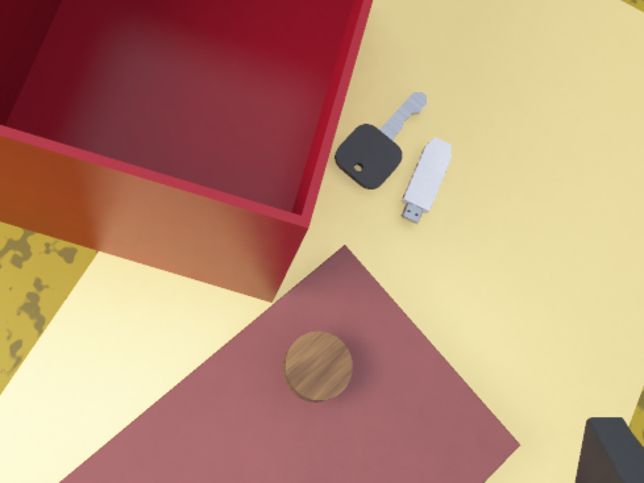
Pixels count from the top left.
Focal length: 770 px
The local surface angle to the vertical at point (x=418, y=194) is 90°.
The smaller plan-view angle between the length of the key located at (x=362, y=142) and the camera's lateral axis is 50°.
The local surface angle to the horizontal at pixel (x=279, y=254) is 90°.
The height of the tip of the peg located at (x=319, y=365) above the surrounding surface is 1.1 centimetres.
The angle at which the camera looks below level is 73°.
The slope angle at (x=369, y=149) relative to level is 0°.
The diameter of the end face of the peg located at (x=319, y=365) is 2.5 centimetres.
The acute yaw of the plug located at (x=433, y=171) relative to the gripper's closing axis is 65°.
